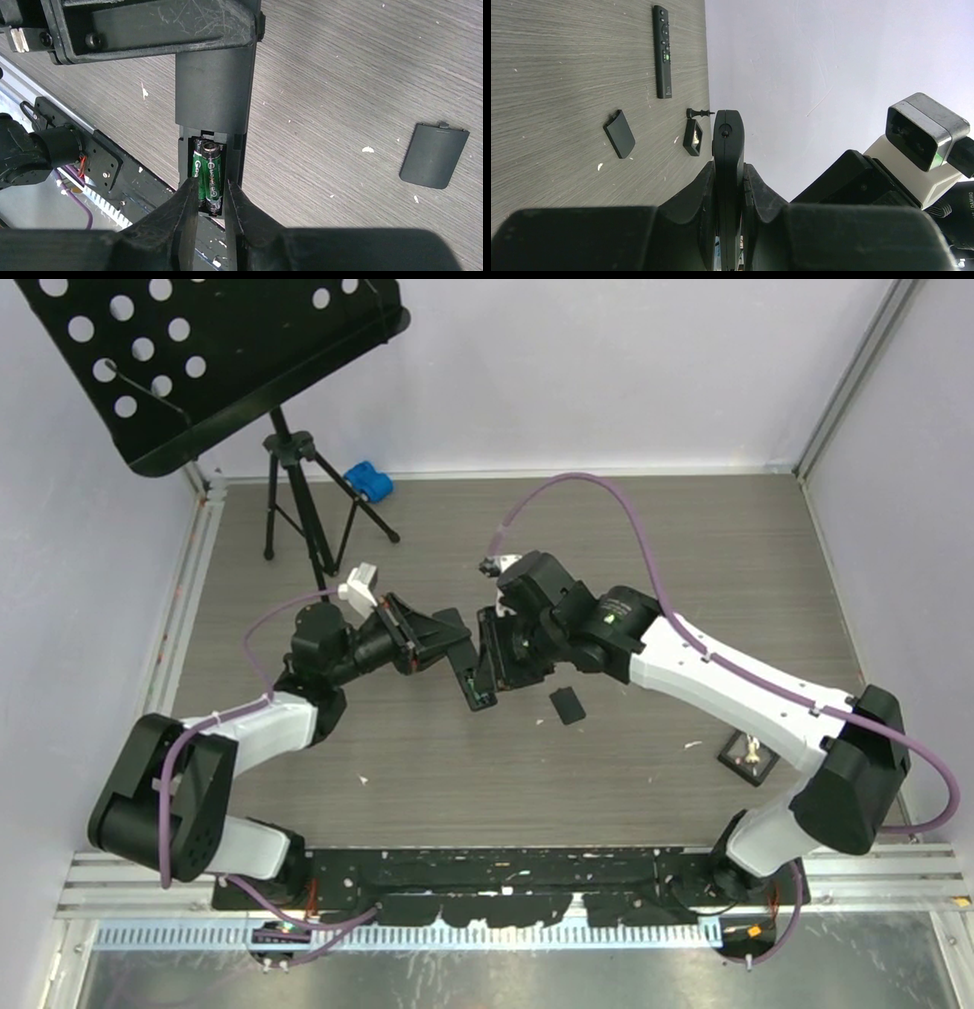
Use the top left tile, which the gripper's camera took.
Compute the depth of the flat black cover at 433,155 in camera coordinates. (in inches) 9.7 in
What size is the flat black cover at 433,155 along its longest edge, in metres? 0.061 m
